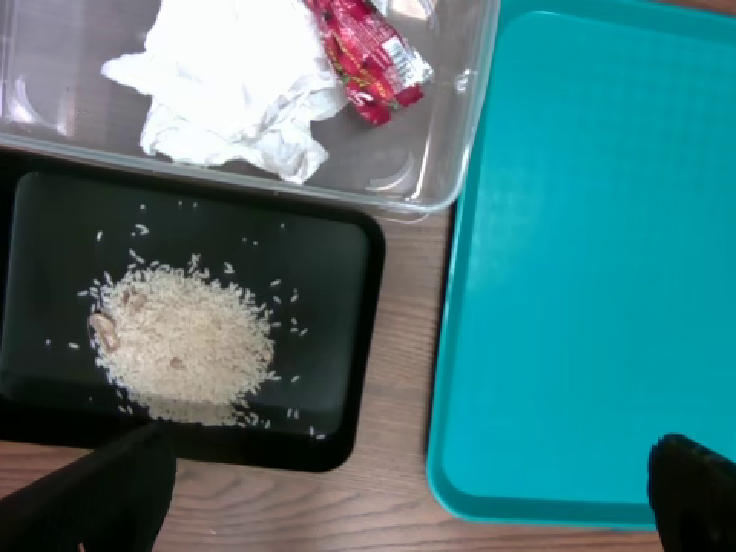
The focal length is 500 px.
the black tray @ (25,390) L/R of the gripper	left
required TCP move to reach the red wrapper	left 0.8 inches / up 2.0 inches / forward 11.7 inches
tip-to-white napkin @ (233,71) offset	left 4.8 inches / up 2.0 inches / forward 11.2 inches
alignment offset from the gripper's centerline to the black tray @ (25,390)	left 11.2 inches / down 6.3 inches
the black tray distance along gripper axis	8.5 inches
